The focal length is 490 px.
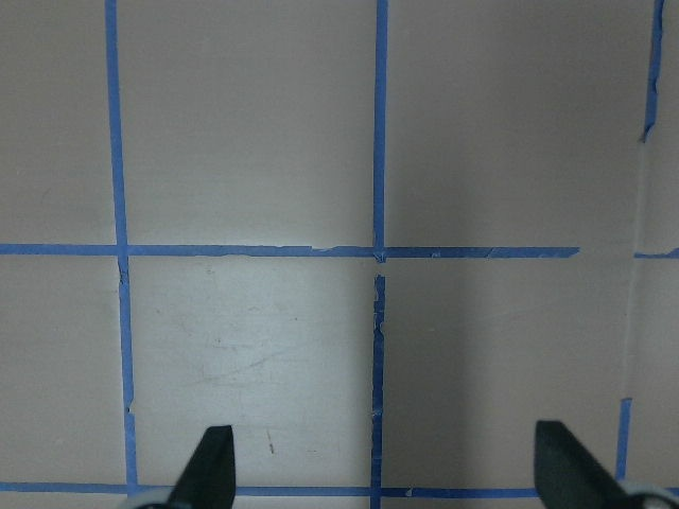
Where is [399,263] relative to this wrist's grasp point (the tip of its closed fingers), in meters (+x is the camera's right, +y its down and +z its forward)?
(0.041, -0.051, 0.302)

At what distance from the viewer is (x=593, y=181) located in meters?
0.452

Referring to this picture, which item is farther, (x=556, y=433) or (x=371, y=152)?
(x=371, y=152)

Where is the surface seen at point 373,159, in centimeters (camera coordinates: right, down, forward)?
(2.9, -8.9, 45.1)

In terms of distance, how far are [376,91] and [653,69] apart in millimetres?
250

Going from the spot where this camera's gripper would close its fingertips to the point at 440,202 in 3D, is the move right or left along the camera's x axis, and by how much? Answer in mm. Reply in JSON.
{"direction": "right", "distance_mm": 78}

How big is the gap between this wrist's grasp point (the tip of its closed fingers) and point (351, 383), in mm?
322

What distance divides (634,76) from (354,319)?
1.104 feet

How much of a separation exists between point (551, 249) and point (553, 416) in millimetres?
163

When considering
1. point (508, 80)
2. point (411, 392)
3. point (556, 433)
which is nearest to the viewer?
point (556, 433)

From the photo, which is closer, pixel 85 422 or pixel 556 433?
pixel 556 433

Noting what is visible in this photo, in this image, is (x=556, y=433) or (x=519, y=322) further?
(x=519, y=322)

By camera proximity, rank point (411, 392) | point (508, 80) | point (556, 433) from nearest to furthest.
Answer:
point (556, 433), point (508, 80), point (411, 392)

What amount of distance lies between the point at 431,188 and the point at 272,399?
9.95 inches

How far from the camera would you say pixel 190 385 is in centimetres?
47.7

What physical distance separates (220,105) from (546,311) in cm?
35.9

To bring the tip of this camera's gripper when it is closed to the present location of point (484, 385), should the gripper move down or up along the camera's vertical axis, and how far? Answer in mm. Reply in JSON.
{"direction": "down", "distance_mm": 67}

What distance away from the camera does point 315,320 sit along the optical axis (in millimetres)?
469

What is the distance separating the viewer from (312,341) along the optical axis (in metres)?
0.471

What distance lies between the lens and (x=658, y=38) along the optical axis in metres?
0.437

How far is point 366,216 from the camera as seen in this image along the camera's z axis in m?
0.457

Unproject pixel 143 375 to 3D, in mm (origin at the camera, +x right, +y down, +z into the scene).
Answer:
(-192, 116, 476)

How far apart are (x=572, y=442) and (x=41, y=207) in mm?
483

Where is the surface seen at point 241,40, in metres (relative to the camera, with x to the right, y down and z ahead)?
(-0.090, -0.193, 0.439)

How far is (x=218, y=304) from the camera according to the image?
1.533ft

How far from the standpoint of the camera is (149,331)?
0.471 metres

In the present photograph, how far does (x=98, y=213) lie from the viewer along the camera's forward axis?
1.502ft
